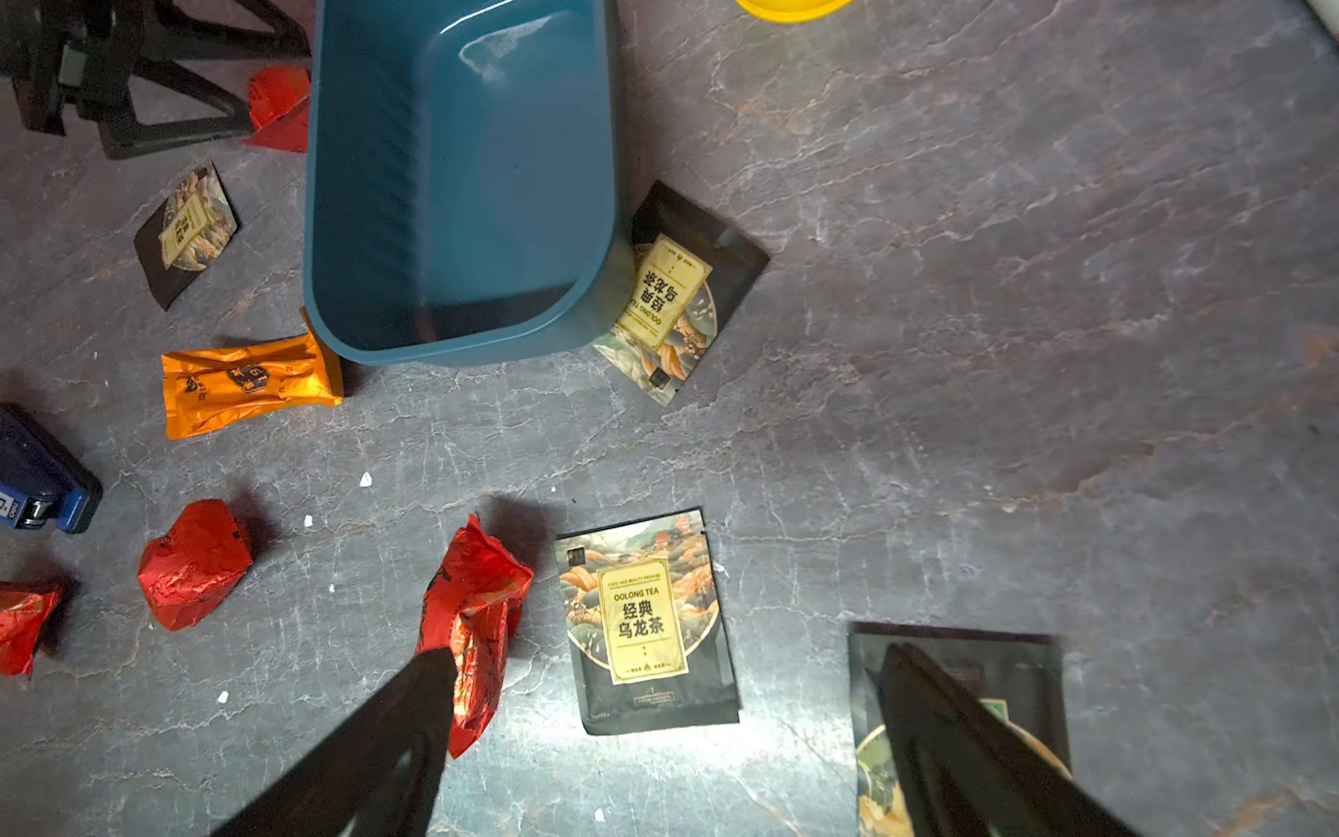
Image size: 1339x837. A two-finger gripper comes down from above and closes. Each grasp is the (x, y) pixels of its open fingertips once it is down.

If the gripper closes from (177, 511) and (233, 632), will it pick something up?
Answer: Yes

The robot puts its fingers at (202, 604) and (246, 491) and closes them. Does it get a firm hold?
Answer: No

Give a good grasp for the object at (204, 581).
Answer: [[209, 478], [221, 630]]

